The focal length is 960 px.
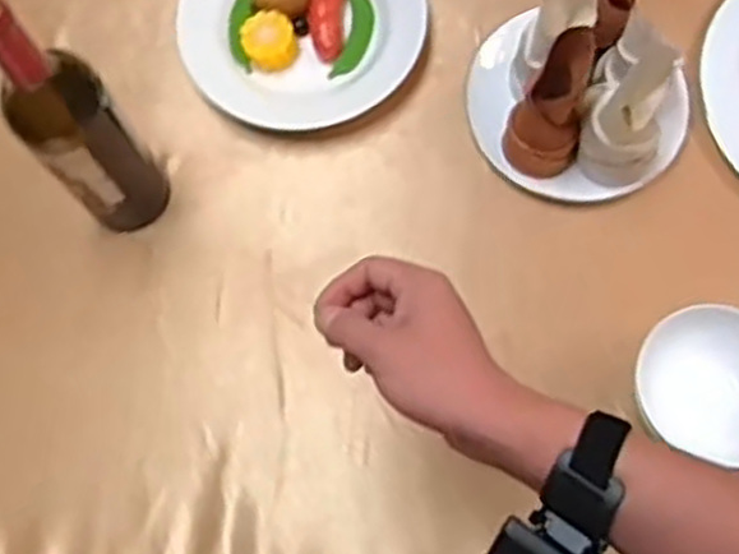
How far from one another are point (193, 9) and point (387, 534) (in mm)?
467

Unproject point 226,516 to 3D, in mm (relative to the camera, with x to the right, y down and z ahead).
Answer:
(-111, 184, 782)

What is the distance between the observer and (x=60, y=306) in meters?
0.847

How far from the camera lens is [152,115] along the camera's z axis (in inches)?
34.39

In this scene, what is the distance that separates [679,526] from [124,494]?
0.472 metres

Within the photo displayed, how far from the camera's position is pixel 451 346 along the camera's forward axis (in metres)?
0.526

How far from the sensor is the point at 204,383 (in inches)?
31.99

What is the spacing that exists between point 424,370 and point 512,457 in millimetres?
63

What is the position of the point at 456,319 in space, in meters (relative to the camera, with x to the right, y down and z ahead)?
(0.048, 0.022, 0.541)

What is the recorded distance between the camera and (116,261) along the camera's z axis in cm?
85.1

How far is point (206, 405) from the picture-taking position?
0.807 m

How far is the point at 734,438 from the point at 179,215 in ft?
1.588

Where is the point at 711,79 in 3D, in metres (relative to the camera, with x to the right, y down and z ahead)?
(0.306, -0.177, 0.843)

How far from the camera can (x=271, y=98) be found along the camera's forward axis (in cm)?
86.4

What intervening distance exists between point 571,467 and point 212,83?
50.6 cm

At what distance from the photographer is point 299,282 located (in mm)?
826

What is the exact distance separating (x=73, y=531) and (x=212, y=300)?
0.680 ft

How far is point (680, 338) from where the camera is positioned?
27.79 inches
